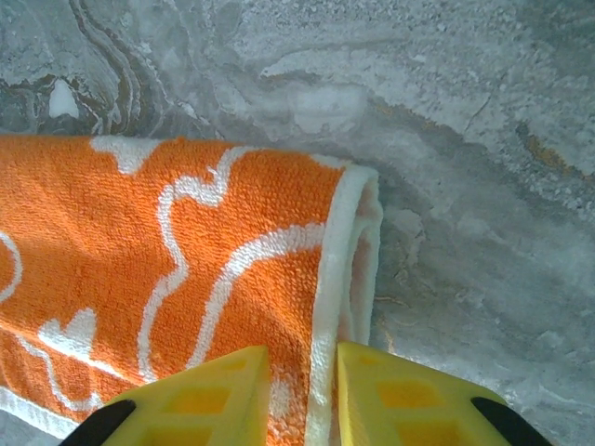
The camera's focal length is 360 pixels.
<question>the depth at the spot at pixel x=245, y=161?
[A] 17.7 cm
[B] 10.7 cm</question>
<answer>[B]</answer>
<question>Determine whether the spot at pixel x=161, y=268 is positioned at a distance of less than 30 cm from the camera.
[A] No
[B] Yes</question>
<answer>[B]</answer>
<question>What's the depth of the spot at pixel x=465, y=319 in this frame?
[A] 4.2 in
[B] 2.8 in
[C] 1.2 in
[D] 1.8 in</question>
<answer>[A]</answer>
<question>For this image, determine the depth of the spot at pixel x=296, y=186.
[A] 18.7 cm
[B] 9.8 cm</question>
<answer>[B]</answer>
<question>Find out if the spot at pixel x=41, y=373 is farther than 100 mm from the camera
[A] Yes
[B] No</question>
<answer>[A]</answer>
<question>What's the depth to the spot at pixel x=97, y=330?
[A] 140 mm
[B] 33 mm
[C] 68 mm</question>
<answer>[A]</answer>
